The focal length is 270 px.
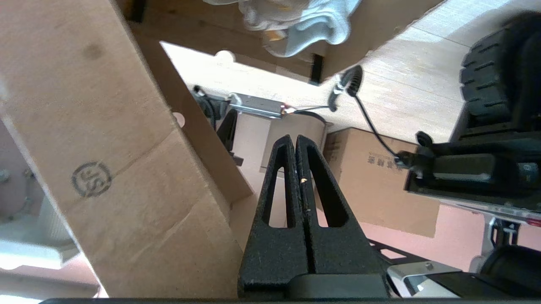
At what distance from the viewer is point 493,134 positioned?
31.9cm

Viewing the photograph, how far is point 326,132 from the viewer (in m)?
1.35

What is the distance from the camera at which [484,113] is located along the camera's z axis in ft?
1.12

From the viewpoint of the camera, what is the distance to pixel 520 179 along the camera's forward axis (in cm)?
28.0

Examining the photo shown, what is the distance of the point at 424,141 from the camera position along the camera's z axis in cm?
40.8

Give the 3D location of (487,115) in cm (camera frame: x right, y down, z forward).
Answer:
(27.1, -4.8, 33.8)

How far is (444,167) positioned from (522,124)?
0.09m

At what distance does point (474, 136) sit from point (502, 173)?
0.07 metres

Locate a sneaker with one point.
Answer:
[299, 21]

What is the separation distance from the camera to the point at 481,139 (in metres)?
0.33

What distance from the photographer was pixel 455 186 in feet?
1.14

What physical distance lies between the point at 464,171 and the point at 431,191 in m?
0.06

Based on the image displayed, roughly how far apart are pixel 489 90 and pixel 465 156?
85mm

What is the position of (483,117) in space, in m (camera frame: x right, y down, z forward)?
(0.272, -0.046, 0.346)

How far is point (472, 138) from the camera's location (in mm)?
346
